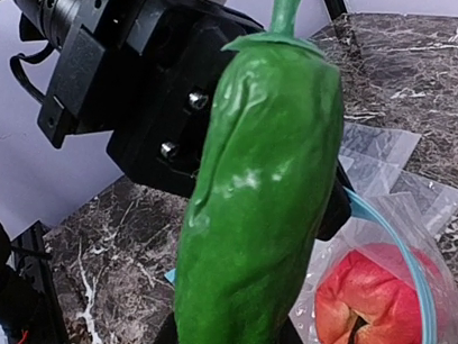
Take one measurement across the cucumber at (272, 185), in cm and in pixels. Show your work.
Real size ~ 2.4 cm
Opposite edges: (199, 168), (329, 199)
Size in pixels = sqrt((329 - 199)**2 + (199 - 168)**2) = 134 px
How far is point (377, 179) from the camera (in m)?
0.344
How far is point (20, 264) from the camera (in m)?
0.468
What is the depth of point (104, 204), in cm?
53.0
